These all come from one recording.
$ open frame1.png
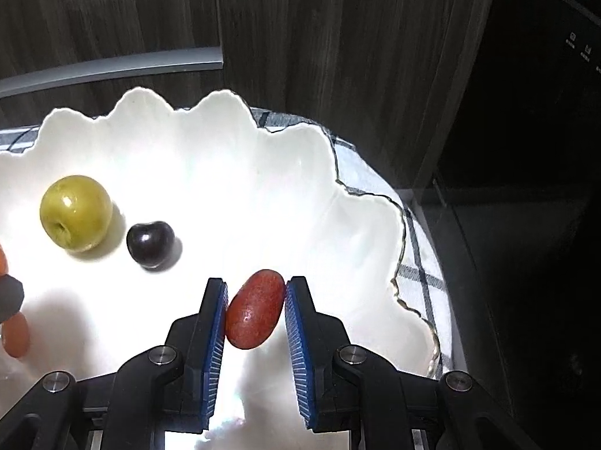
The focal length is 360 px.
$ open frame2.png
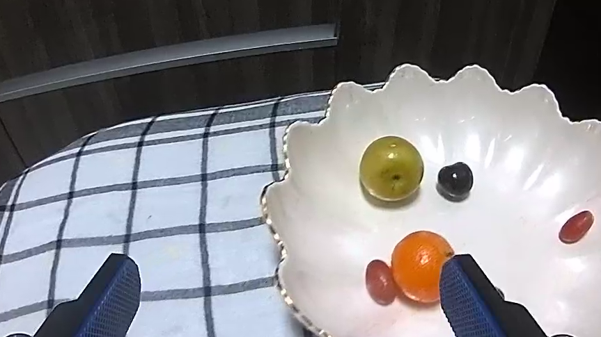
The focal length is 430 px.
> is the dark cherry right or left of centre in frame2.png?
right
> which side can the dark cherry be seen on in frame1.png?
left
